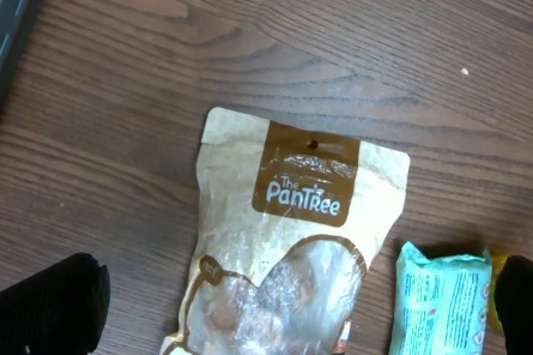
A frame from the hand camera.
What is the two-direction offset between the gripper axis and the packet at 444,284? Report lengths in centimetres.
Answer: Right 11.6 centimetres, then down 15.2 centimetres
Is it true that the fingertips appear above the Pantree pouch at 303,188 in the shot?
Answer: No
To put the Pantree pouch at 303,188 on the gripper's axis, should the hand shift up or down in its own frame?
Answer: Down
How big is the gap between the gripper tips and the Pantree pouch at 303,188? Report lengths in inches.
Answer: Approximately 6.9 inches
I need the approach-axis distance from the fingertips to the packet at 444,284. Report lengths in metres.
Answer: Approximately 0.142 metres
